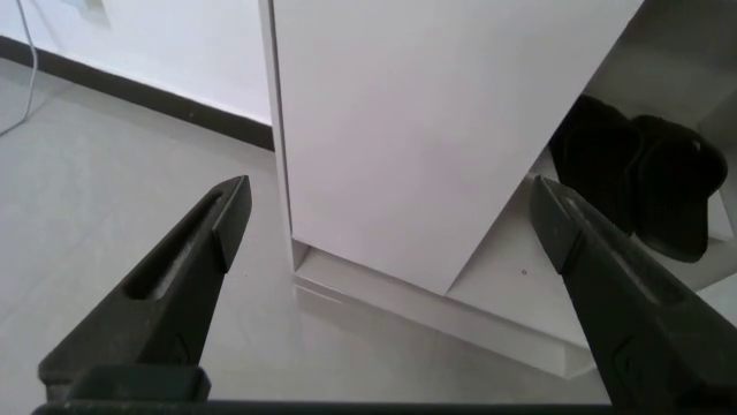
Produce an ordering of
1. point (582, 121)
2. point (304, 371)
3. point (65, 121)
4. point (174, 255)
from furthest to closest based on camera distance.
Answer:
point (65, 121)
point (304, 371)
point (582, 121)
point (174, 255)

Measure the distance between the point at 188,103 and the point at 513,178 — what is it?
0.779 metres

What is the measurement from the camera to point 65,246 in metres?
0.717

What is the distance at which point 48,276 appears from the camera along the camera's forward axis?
681 millimetres

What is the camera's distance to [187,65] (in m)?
0.799

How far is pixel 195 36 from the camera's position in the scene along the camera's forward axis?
738 mm

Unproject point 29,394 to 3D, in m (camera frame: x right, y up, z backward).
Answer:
(-0.509, -0.289, -0.571)

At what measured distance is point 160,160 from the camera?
0.849m

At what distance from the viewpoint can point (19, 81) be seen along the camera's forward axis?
0.950 meters

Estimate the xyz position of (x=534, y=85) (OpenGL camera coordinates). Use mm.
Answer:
(136, 95, -296)

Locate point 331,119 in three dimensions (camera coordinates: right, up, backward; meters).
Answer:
(-0.034, 0.090, -0.390)

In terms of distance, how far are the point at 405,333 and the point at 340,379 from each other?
0.142 metres

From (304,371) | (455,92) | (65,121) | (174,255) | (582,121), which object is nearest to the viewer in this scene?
(174,255)

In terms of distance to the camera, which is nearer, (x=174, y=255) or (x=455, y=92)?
(x=174, y=255)

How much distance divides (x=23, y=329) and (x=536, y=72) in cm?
83.9

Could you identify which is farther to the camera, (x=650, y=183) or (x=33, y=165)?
(x=33, y=165)

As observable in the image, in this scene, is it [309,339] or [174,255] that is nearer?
[174,255]

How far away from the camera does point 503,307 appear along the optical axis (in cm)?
57.6

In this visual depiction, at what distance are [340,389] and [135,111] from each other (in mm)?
811

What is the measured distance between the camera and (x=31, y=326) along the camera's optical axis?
63.0cm

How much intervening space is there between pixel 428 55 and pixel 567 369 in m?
0.609

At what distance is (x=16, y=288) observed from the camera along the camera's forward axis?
662 mm

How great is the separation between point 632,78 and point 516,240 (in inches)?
11.40
